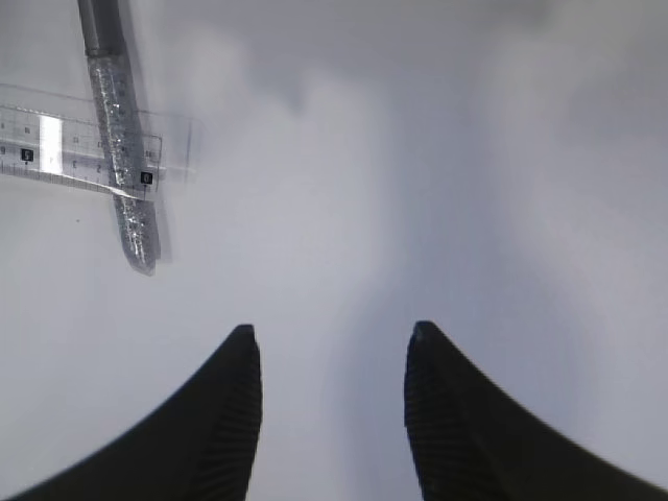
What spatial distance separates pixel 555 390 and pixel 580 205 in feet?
0.344

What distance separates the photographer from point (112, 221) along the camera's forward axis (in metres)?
0.244

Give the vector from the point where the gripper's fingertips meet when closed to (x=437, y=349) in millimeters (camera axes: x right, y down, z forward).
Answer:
(21, -2, -18)

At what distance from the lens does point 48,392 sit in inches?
10.81

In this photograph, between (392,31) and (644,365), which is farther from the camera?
(644,365)

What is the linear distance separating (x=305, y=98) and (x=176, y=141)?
0.061m

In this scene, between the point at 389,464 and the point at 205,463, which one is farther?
the point at 389,464

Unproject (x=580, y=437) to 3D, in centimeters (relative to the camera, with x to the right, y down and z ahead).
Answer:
(13.7, 11.6, 29.1)

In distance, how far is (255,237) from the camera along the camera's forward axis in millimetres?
248

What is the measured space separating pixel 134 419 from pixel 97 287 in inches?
3.12

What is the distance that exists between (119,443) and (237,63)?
18.0cm

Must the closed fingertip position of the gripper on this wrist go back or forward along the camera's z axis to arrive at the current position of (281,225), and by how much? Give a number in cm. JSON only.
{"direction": "forward", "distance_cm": 12.5}

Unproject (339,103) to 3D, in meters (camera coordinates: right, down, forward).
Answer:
(0.001, -0.057, 0.228)

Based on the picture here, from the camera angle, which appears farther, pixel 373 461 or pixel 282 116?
pixel 373 461

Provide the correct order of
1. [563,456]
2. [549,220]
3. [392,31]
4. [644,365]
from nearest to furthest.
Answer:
[563,456], [392,31], [549,220], [644,365]

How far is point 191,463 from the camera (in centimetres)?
6.7

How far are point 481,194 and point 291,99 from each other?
9.9cm

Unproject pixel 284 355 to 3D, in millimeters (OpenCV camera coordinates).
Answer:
(-27, 65, 270)

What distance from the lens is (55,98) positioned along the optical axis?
0.735ft

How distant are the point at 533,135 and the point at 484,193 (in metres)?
0.034

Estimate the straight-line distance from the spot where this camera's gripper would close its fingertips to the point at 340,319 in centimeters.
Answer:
14.4

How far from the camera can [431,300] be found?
26.1cm

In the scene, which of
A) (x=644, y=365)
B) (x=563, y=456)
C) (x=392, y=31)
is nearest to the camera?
(x=563, y=456)

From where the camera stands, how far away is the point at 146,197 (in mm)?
231

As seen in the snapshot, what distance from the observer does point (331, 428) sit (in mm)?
286

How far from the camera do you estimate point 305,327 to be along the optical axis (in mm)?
264

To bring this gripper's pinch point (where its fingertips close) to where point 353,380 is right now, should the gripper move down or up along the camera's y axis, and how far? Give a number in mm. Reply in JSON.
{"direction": "down", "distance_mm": 55}
